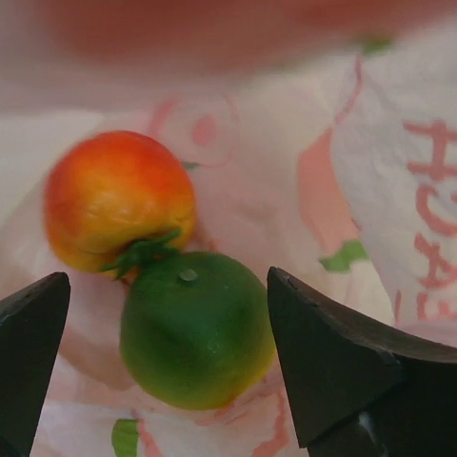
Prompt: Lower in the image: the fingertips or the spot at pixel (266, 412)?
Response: the spot at pixel (266, 412)

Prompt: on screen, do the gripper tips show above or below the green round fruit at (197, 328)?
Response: above

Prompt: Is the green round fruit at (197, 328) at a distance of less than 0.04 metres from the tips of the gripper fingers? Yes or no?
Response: yes

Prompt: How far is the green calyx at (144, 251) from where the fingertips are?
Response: 2.9 centimetres

